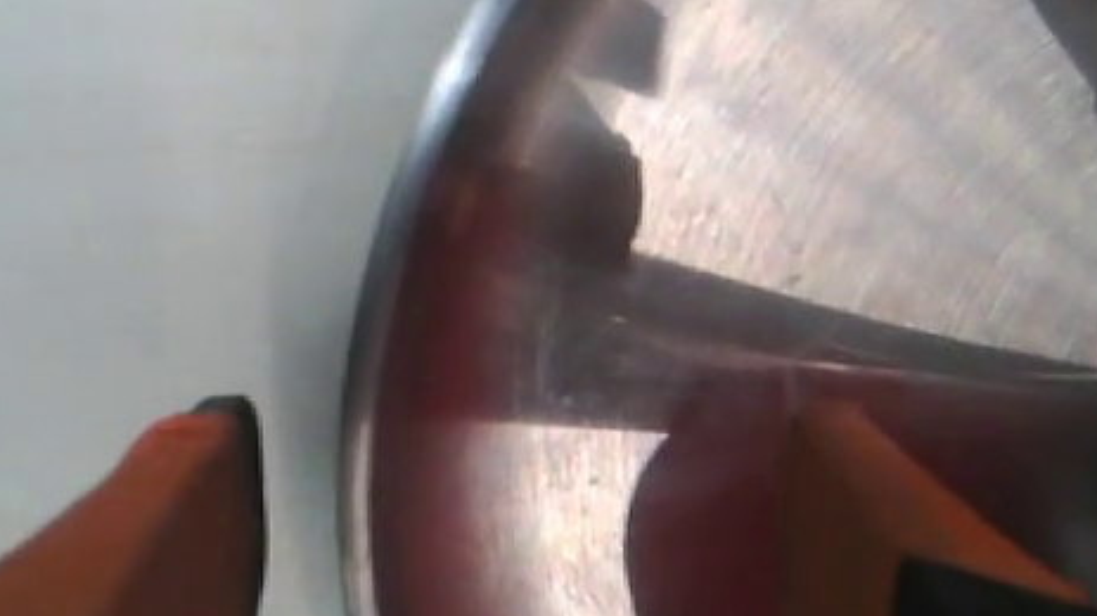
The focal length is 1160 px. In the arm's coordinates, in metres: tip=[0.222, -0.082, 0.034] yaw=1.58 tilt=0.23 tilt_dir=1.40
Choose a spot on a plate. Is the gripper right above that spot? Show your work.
Plate: at (856, 84)
Where the gripper would land: (463, 297)
Error right in the image ~ 0.056 m
Error up in the image ~ 0.024 m
Image right, in the arm's axes = (cos(yaw), sin(yaw)) = (cos(1.58), sin(1.58)) = (-0.009, 1.000)
Image up, in the arm's axes = (-sin(yaw), cos(yaw)) = (-1.000, -0.009)
Move = error right * image right + error up * image up = 0.056 * (-0.009, 1.000) + 0.024 * (-1.000, -0.009) = (-0.025, 0.056) m
New position = tip + move = (0.222, -0.082) + (-0.025, 0.056) = (0.197, -0.026) m
Length of the move = sqrt((-0.025)**2 + 0.056**2) = 0.061 m
Lined up (within 0.02 m)? 0.061 >= 0.02, so no
